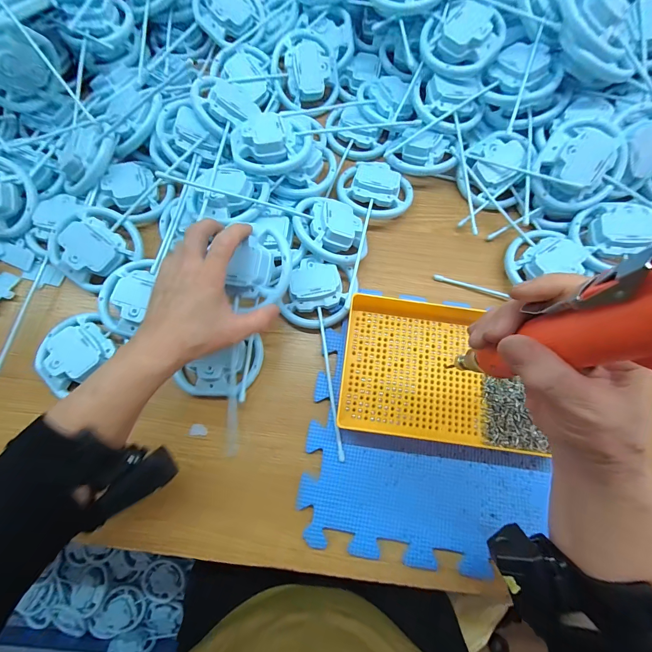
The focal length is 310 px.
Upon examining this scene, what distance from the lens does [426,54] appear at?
1.405ft

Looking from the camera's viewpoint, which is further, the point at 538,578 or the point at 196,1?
the point at 196,1

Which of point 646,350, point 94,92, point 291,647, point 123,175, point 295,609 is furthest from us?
point 94,92

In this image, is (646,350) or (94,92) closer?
(646,350)

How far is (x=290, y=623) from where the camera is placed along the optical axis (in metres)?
0.30

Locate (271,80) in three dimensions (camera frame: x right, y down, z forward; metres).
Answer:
(-0.083, -0.369, 0.473)

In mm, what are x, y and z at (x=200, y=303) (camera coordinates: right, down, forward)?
(-110, -19, 266)

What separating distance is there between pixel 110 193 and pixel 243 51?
29.2 centimetres

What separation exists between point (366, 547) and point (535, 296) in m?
0.28

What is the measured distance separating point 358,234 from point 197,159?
24.0 centimetres

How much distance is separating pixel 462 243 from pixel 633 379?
302 millimetres

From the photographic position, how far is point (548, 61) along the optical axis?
0.41 meters

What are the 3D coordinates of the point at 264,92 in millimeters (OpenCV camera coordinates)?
(-94, -351, 472)

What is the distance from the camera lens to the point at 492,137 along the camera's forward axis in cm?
44.3

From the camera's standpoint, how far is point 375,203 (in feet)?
1.36

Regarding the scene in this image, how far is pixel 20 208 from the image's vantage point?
401mm

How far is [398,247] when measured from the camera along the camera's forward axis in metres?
0.43

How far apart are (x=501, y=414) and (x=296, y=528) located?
248mm

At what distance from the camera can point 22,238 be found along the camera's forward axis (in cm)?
40.1

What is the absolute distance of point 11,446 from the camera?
0.730ft

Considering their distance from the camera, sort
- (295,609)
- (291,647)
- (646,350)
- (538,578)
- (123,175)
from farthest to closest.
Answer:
(123,175) > (295,609) > (291,647) > (538,578) > (646,350)

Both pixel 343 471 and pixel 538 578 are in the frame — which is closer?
pixel 538 578

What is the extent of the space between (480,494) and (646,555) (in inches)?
5.73
